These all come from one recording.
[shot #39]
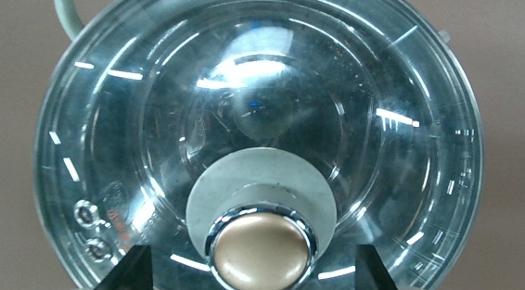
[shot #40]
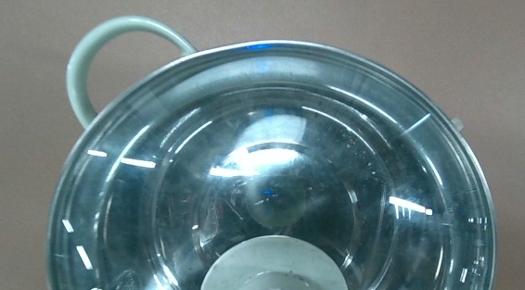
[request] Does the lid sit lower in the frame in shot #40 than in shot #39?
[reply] Yes.
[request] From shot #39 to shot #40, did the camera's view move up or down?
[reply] Up.
